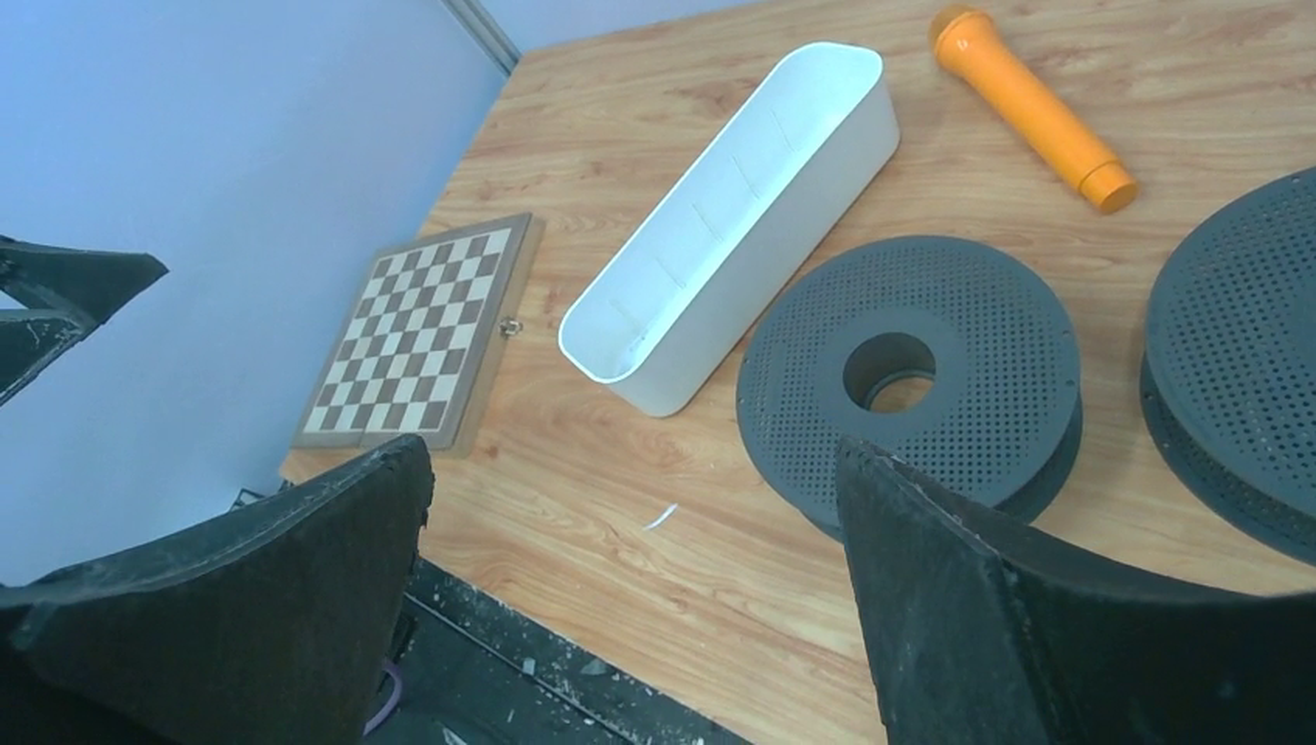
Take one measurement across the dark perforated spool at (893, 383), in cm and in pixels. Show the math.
True size ≈ 19.4 cm
Opposite edges: (737, 396), (1077, 369)
Size in pixels = √((1077 − 737)² + (396 − 369)²) = 341 px
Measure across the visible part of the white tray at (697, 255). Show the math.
True size ≈ 34.1 cm
Opposite edges: (604, 384), (879, 55)
Size in pixels = √((879 − 604)² + (384 − 55)²) = 429 px
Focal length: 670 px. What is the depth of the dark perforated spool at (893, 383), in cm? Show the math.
Distance from the camera = focal length × true size ÷ size in pixels = 670 × 19.4 ÷ 341 = 38.1 cm
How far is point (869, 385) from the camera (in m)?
0.45
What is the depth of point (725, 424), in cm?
52.3
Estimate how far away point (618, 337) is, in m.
0.59
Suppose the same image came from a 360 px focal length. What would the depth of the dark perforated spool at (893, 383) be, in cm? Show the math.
Distance from the camera = focal length × true size ÷ size in pixels = 360 × 19.4 ÷ 341 = 20.5 cm
